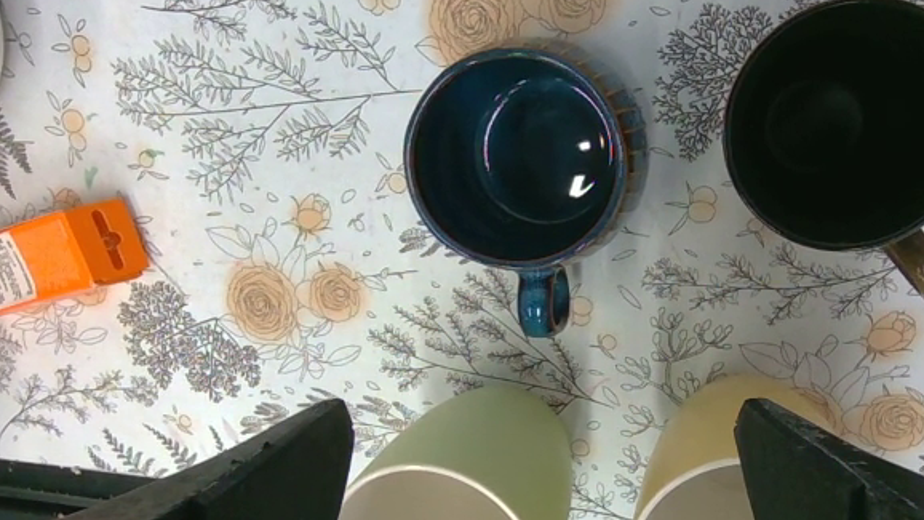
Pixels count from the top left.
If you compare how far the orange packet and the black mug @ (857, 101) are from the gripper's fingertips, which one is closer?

the black mug

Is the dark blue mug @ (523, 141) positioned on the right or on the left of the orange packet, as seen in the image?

right

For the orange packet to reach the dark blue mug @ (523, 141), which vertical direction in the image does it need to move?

up

